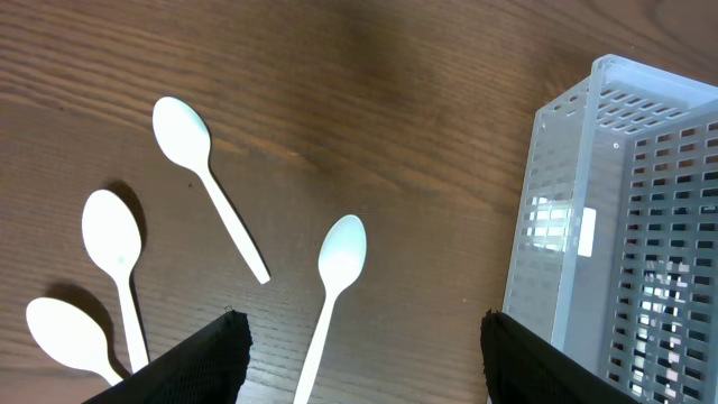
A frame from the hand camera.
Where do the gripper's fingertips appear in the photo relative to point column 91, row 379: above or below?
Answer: above
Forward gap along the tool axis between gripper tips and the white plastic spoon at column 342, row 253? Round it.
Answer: ~0.18 metres
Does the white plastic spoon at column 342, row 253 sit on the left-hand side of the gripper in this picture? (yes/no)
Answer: yes
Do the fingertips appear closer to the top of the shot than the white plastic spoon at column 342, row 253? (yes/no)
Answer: no
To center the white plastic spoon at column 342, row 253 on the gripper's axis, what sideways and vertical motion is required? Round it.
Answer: left by 0.02 metres and down by 0.10 metres
